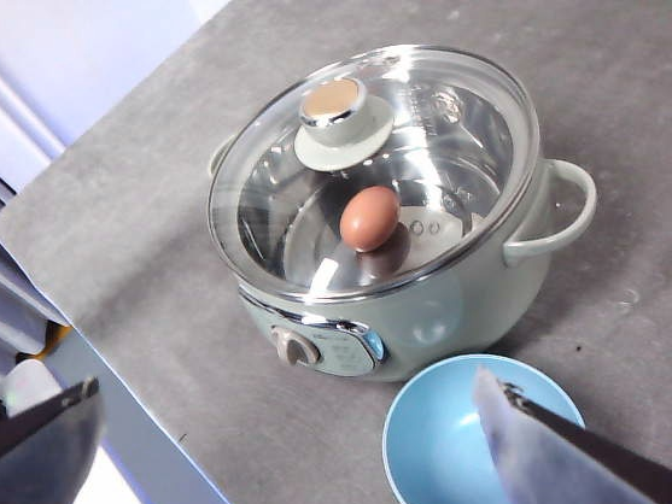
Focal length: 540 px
* **the bowl at x=467, y=452 separation from fingertips (mm):** 286
